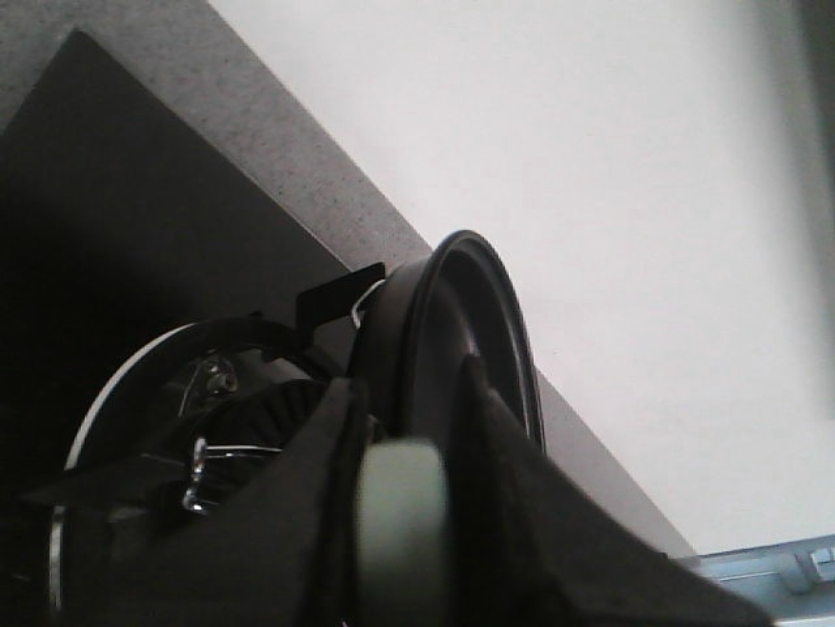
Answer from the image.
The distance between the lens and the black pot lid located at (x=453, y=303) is 27.2 cm.
